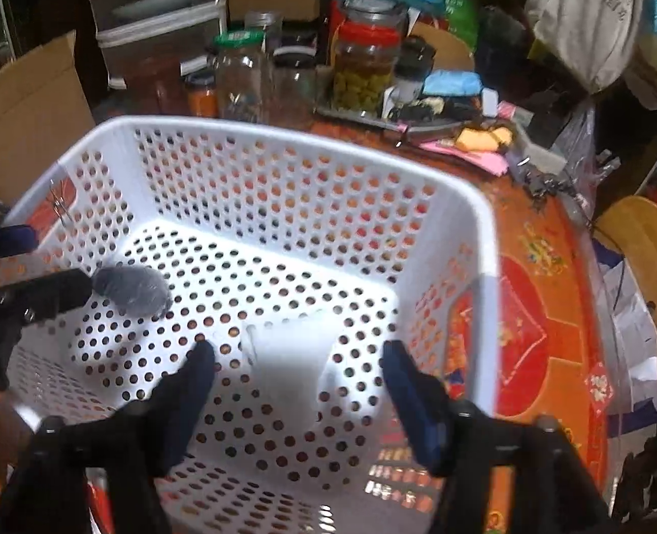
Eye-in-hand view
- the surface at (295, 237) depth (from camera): 9.8in
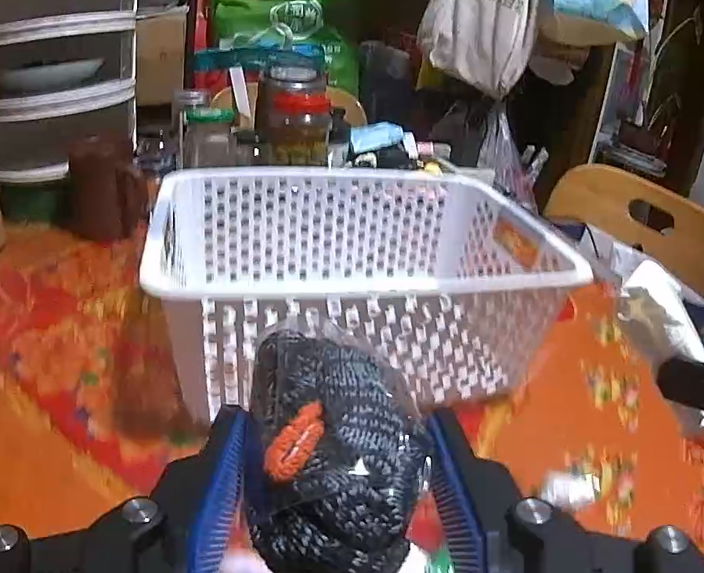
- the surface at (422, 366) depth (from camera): 12.5in
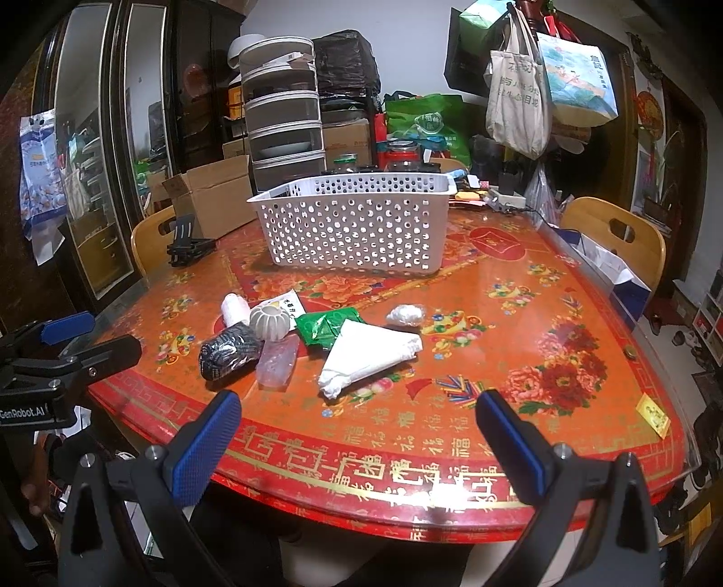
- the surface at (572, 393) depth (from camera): 7.6in
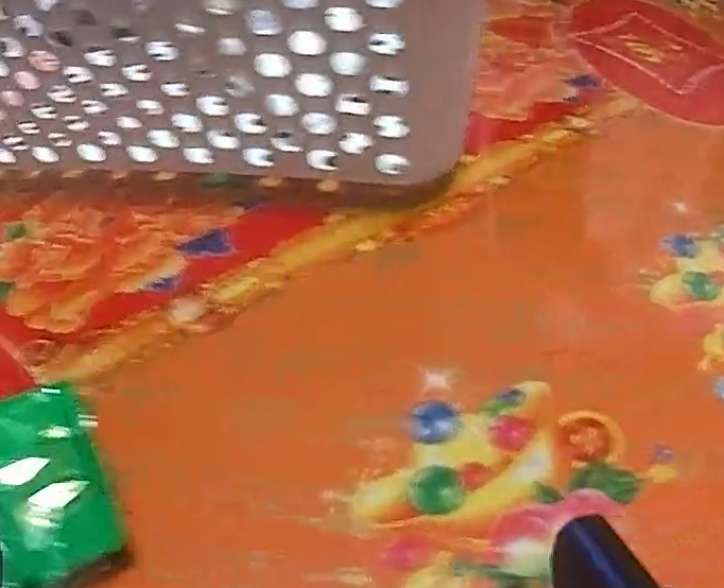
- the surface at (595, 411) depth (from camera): 6.6in
